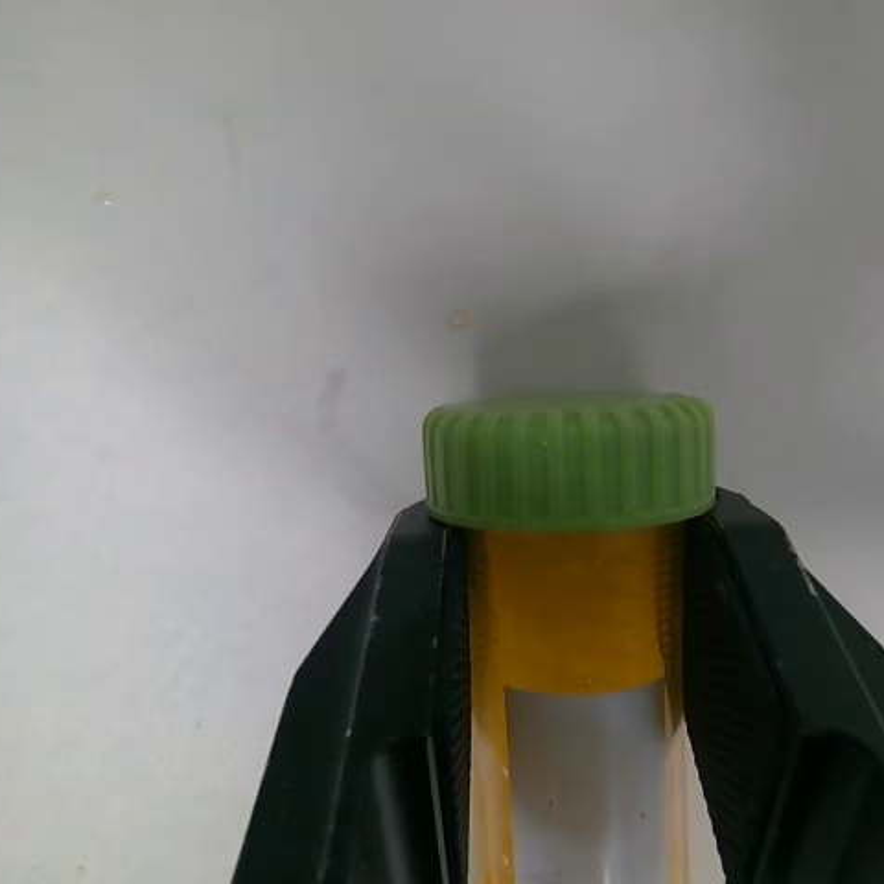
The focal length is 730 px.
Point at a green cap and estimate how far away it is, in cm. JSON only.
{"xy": [549, 461], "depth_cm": 7.2}
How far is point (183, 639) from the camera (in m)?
0.108
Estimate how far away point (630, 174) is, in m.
0.094
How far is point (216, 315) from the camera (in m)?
0.100
